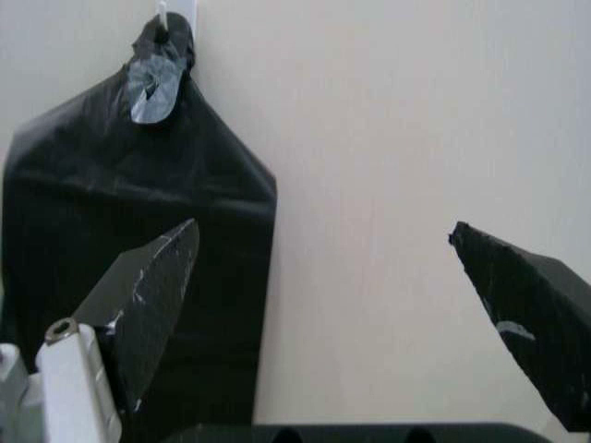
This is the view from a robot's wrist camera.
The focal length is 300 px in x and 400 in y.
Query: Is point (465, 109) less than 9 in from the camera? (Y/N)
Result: N
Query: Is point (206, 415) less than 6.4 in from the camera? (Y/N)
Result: N
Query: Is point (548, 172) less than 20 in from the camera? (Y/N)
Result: Y
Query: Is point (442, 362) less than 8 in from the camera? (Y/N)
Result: N
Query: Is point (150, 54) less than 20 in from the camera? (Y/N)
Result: Y
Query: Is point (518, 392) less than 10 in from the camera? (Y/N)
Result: N
